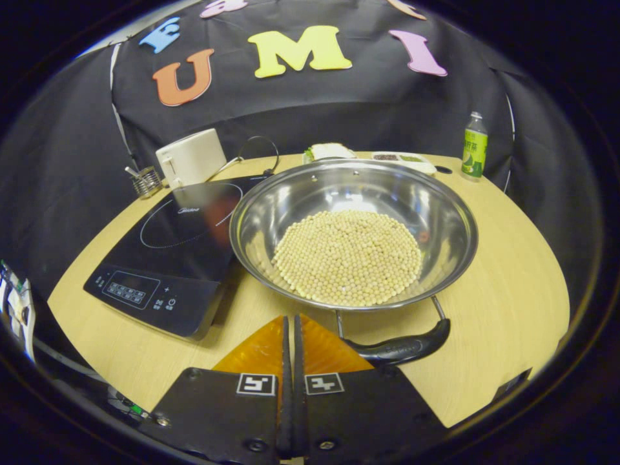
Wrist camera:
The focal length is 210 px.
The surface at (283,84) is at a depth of 58.8 cm.
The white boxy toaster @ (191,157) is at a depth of 46.7 cm.
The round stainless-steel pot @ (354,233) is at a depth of 28.7 cm.
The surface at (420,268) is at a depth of 22.4 cm.
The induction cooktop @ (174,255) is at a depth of 22.6 cm.
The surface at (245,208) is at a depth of 27.2 cm.
